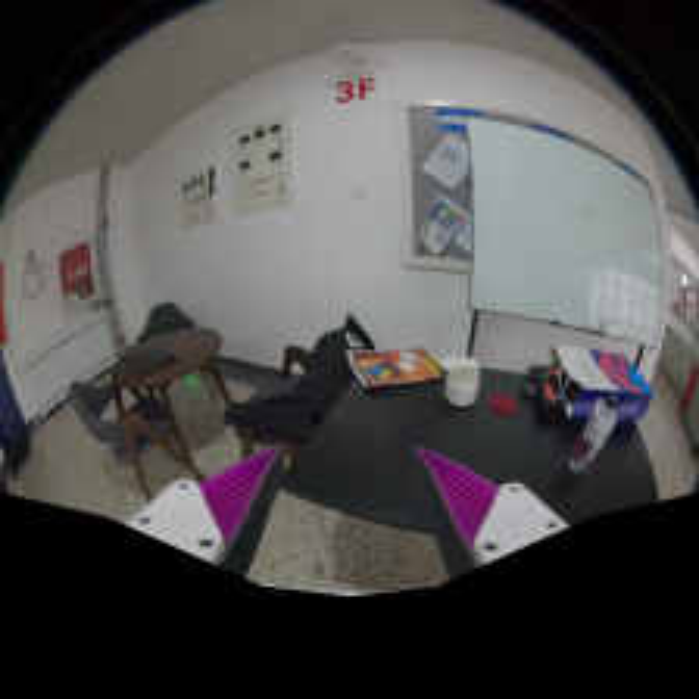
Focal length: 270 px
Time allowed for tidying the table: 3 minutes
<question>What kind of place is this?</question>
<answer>It is an indoor room with white walls, tables, chairs and a speckled floor.</answer>
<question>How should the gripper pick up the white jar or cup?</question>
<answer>Grip it gently around its sides and keep it upright in case there is something inside.</answer>
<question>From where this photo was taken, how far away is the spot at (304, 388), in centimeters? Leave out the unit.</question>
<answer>94.1</answer>
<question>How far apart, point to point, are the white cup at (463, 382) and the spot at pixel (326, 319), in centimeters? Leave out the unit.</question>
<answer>133.0</answer>
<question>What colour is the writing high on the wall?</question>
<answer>The writing is red.</answer>
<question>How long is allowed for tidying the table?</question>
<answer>The time allowed is 3 minutes.</answer>
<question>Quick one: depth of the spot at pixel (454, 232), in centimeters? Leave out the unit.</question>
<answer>131.3</answer>
